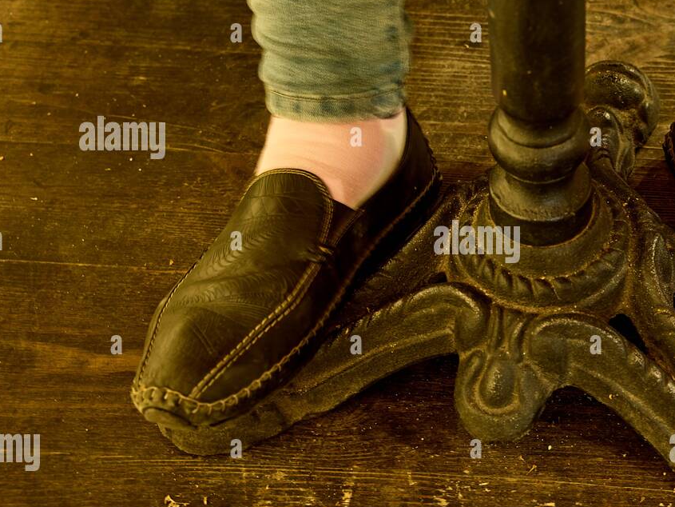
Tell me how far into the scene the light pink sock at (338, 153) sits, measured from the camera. approx. 83.0 centimetres
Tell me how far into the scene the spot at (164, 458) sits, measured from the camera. approx. 83.0 centimetres
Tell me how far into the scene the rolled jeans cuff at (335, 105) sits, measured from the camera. approx. 81.0 centimetres
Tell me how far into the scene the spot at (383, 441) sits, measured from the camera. approx. 83.3 centimetres
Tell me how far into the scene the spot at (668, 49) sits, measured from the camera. approx. 104.1 centimetres
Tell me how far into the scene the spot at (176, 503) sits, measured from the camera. approx. 81.2 centimetres
